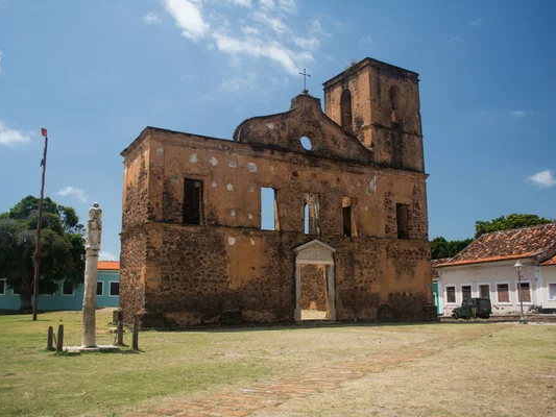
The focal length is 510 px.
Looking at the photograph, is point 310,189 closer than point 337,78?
Yes

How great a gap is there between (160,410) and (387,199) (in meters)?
17.5

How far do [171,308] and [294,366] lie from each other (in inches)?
351

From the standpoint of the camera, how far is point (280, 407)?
482cm

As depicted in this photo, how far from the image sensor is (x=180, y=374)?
6762 millimetres

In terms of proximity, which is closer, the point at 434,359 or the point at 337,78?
the point at 434,359

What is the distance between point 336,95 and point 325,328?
11813 millimetres

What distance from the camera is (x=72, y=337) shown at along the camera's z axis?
12001 millimetres

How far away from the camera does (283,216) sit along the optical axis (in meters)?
18.5

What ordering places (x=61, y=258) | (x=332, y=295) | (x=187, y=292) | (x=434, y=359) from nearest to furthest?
1. (x=434, y=359)
2. (x=187, y=292)
3. (x=332, y=295)
4. (x=61, y=258)

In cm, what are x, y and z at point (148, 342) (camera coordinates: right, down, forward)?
(-290, 301, 1133)

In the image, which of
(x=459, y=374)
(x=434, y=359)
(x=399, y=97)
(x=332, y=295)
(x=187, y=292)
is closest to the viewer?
(x=459, y=374)

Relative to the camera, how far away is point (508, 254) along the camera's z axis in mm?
28353

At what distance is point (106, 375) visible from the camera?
667 cm

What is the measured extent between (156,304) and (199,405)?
10917 millimetres

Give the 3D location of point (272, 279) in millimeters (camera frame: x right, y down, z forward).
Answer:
(-184, 2516, 17797)

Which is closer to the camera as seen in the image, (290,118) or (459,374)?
(459,374)

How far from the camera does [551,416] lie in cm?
444

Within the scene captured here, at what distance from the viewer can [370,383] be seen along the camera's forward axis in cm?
603

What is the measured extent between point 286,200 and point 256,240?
6.63 ft

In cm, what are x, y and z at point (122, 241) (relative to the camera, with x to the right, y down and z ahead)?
(-562, 119, 1826)

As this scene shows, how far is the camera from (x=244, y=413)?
15.0ft

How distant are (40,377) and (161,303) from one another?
902 centimetres
